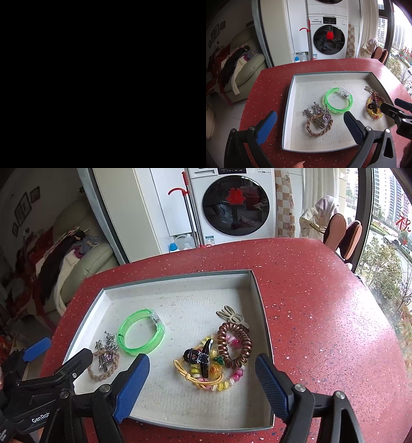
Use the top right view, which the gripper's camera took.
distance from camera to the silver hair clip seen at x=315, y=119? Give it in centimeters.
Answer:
roughly 16.4 cm
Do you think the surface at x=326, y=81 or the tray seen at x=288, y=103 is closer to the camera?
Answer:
the tray seen at x=288, y=103
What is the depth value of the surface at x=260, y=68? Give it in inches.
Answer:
roughly 30.2 in
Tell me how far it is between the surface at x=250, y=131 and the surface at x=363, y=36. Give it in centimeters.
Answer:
roughly 141.8 cm
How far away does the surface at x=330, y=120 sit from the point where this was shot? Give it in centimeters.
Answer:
roughly 15.9 cm
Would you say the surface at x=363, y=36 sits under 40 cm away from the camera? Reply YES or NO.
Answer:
NO
